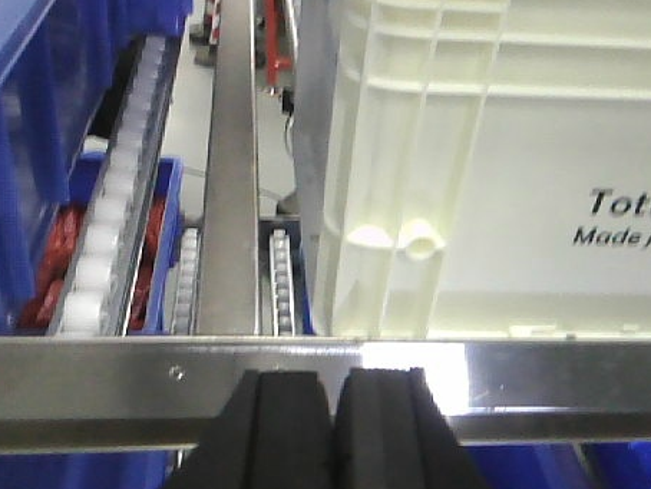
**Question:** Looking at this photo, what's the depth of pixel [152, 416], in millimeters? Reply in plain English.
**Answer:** Pixel [152, 416] is at a depth of 355 mm.

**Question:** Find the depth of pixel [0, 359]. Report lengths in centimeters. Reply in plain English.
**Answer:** Along the camera's viewing axis, pixel [0, 359] is 36.7 cm out.

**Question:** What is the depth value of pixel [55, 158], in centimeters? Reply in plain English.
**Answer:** Looking through the camera, pixel [55, 158] is about 46.9 cm away.

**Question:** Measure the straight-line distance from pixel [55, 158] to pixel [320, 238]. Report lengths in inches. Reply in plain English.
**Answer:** The real-world distance between pixel [55, 158] and pixel [320, 238] is approximately 7.5 in.

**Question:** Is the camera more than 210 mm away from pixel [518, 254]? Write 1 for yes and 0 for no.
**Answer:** 1

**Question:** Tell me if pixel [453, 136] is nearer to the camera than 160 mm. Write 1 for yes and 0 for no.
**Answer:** 0

